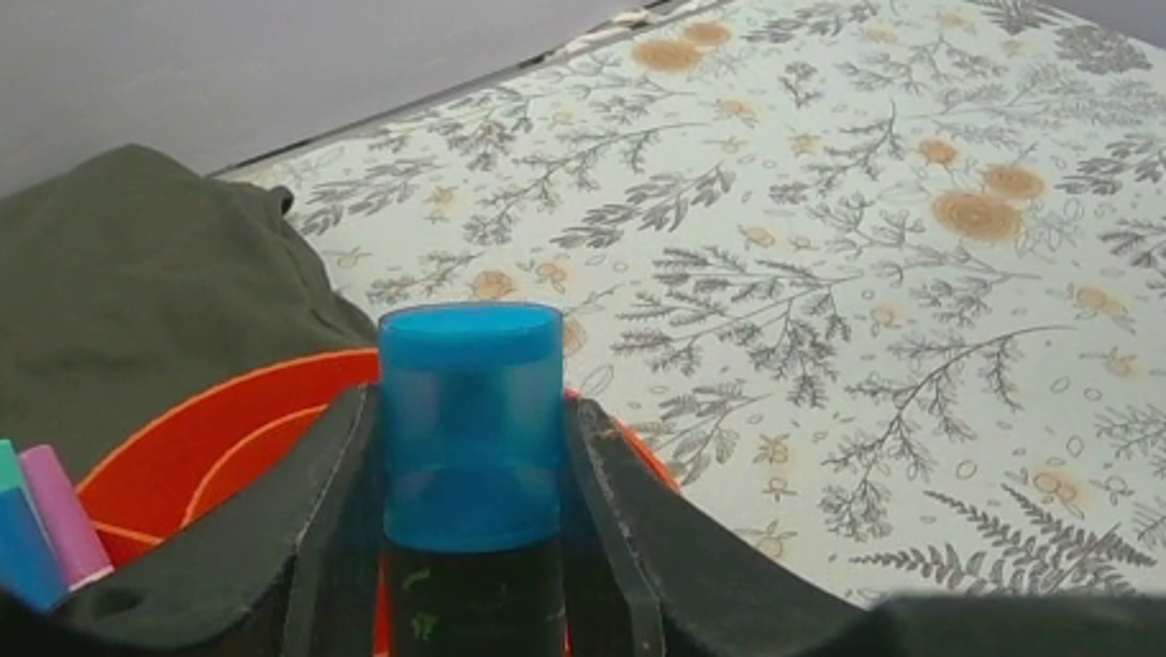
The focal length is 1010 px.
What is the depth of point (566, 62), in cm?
58.5
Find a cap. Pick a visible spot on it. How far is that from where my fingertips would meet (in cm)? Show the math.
Where the fingertips would meet: at (471, 417), depth ≈ 14.9 cm
Cap: at (469, 369), depth ≈ 12.7 cm
Forward = object depth - fingertip depth = 12.7 - 14.9 = -2.2 cm
Right of the fingertips ≈ 0.0 cm
Down from the fingertips ≈ -0.9 cm
Distance = √(forward² + right² + down²) = √((-2.2)² + 0.0² + (-0.9)²) = 2.4 cm
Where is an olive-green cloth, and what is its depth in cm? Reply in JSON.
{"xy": [54, 313], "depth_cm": 36.9}
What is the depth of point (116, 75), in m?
0.47
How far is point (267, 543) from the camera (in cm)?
8.9
